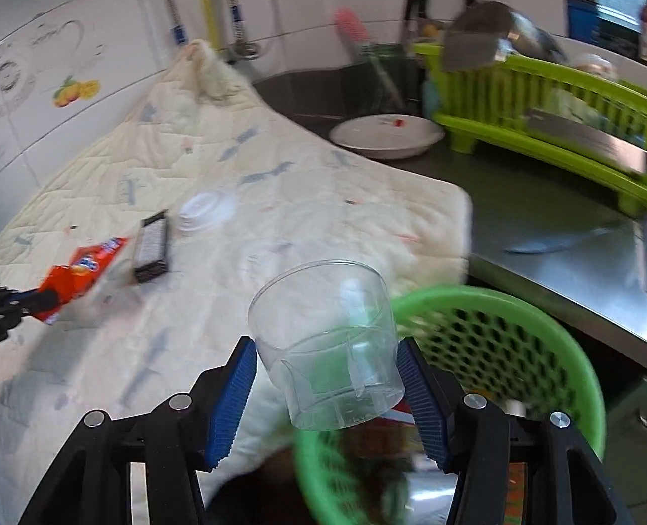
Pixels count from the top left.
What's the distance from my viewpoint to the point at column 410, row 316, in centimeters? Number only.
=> 30.2
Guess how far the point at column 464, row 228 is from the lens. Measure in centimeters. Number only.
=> 28.6
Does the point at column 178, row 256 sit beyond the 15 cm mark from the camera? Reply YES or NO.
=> YES
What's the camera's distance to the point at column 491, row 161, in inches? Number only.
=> 16.3
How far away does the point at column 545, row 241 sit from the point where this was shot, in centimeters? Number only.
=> 27.7
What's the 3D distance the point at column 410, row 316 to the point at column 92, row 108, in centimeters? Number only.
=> 65.0
